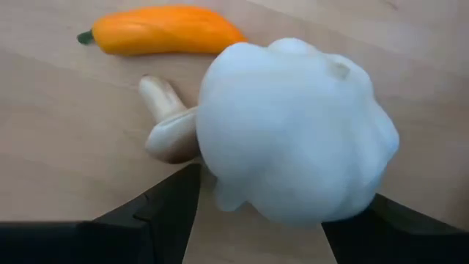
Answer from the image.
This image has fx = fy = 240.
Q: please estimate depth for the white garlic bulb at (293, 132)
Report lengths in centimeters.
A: 5.9 centimeters
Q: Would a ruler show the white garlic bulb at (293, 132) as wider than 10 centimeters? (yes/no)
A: No
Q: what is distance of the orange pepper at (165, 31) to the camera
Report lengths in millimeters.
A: 83 millimeters
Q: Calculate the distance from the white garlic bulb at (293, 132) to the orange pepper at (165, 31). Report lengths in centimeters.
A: 5.8 centimeters
